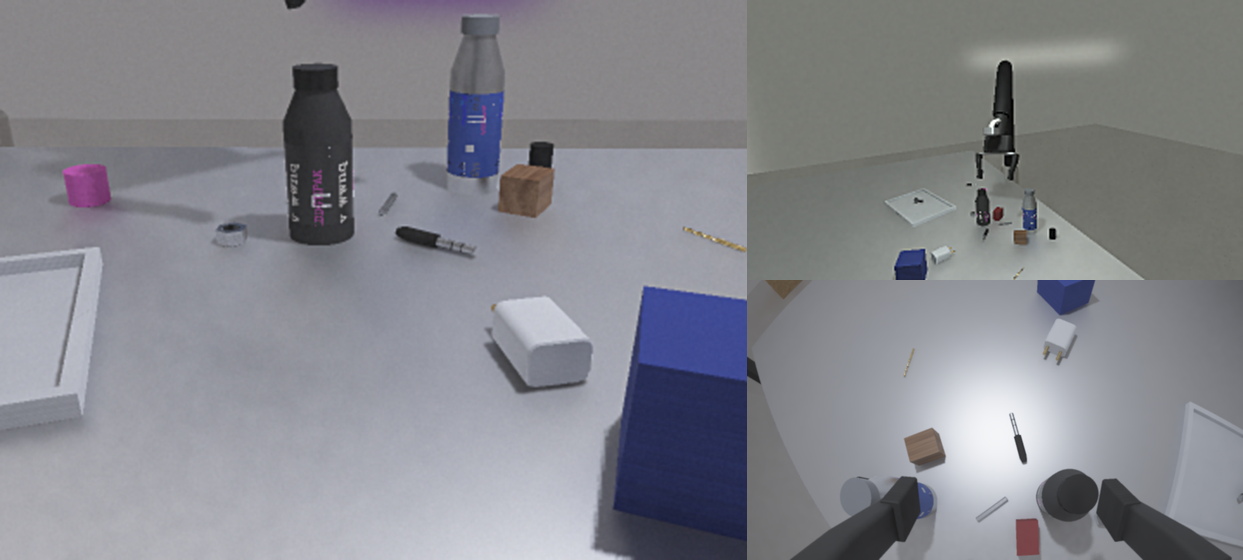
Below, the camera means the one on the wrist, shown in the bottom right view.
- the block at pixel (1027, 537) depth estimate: 9.6 inches
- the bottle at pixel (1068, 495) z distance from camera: 6.8 inches
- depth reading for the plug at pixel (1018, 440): 11.7 inches
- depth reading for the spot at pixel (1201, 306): 14.0 inches
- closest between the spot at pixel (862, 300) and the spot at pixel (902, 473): the spot at pixel (902, 473)
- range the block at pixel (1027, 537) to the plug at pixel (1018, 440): 4.4 inches
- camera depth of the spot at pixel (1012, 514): 11.1 inches
